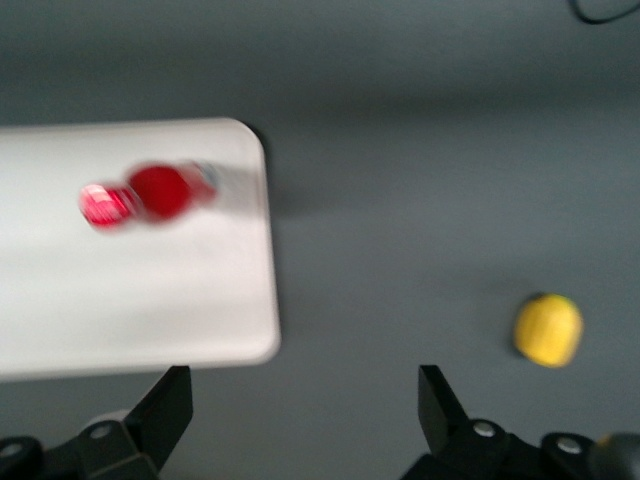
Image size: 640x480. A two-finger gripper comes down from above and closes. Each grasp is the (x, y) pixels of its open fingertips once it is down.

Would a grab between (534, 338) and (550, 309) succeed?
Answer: No

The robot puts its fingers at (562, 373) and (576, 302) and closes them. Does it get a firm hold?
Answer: No

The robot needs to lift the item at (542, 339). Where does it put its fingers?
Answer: [[523, 357], [562, 290]]

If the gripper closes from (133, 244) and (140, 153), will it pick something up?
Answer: Yes

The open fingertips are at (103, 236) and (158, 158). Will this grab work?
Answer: Yes

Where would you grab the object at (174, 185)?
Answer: [[141, 160], [146, 240]]

